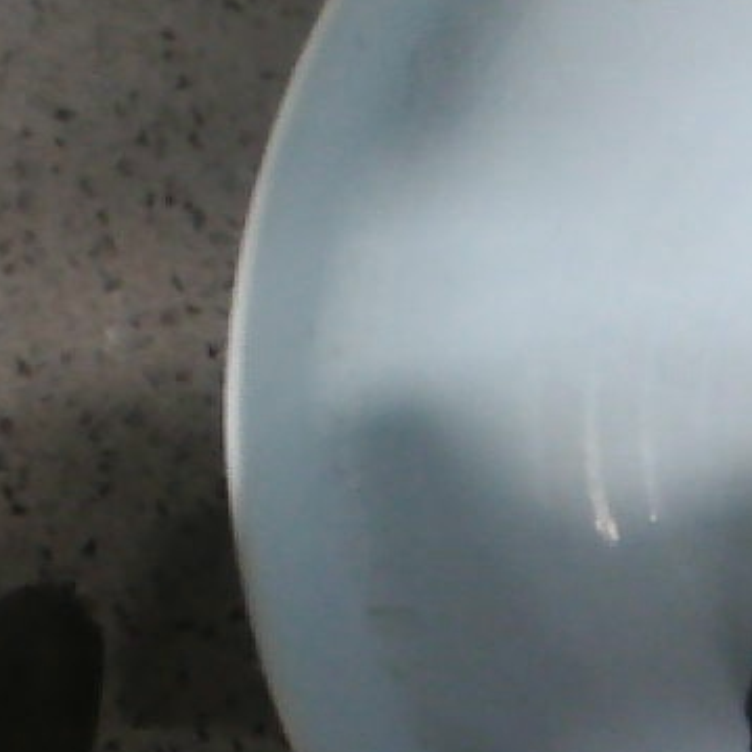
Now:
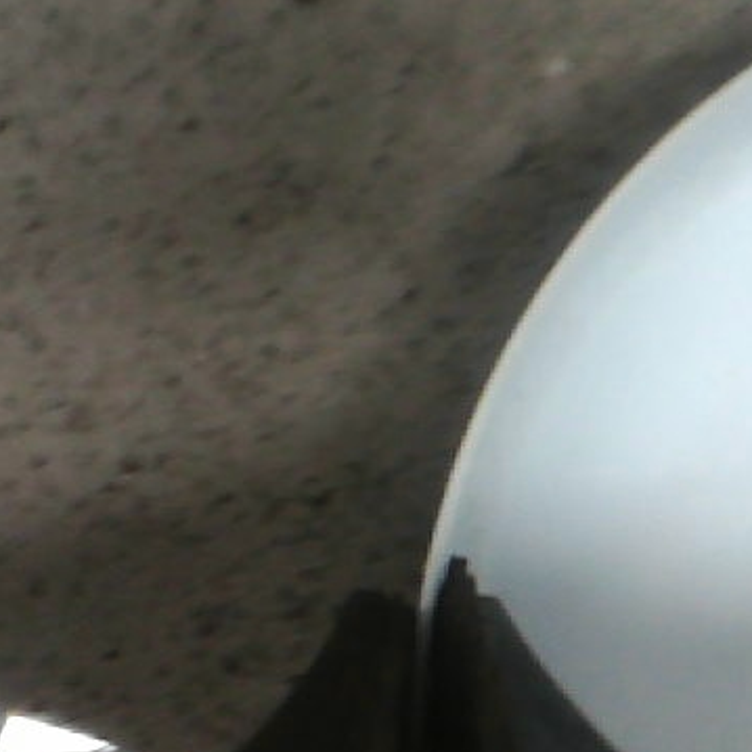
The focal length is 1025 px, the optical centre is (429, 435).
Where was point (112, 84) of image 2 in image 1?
out of view
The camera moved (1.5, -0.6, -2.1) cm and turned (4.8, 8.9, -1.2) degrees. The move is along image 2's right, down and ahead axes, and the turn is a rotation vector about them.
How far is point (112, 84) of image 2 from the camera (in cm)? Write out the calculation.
Same point in image 1: out of view, so can't triangulate
Estimated depth ≈ 14.7 cm
